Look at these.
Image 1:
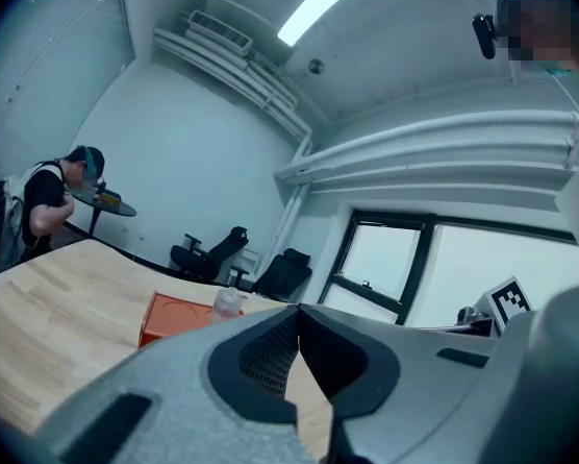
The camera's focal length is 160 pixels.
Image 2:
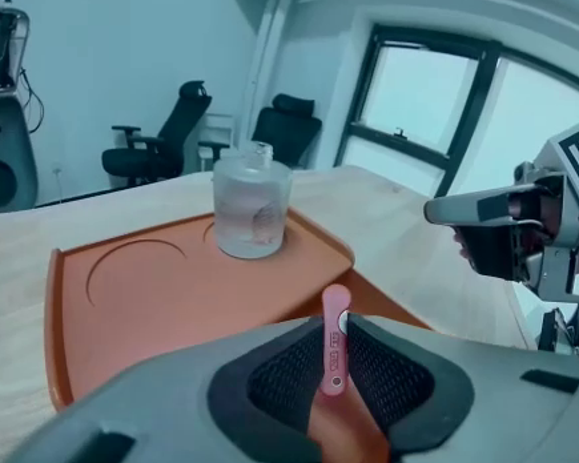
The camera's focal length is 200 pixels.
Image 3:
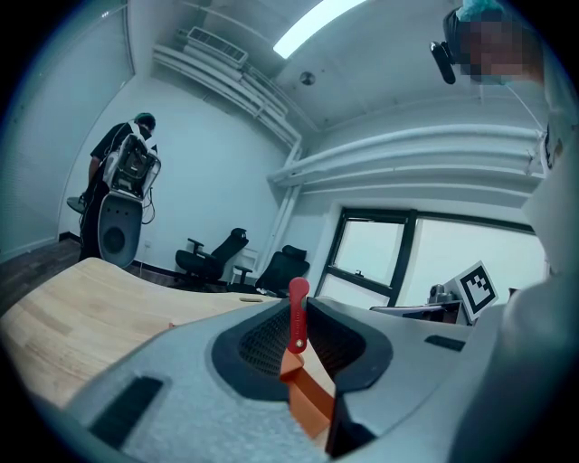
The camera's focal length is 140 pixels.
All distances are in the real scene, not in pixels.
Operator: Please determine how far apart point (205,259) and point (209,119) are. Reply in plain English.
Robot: I'd say 1.97 m.
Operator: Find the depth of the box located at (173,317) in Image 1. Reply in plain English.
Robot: 0.26 m or so.
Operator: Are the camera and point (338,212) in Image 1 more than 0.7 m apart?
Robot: yes
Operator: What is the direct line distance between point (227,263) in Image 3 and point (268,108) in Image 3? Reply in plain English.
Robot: 2.41 m
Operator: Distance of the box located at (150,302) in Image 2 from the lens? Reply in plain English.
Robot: About 0.12 m from the camera.
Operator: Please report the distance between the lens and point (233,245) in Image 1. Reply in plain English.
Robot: Point (233,245) in Image 1 sits about 1.89 m away.
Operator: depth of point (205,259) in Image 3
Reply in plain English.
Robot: 1.31 m, roughly.
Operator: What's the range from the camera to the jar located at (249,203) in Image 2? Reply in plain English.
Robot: Depth: 0.15 m.
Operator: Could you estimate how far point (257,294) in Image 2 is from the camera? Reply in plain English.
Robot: 0.15 m from the camera.
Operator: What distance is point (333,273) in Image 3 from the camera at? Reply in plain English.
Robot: Its depth is about 1.70 m.
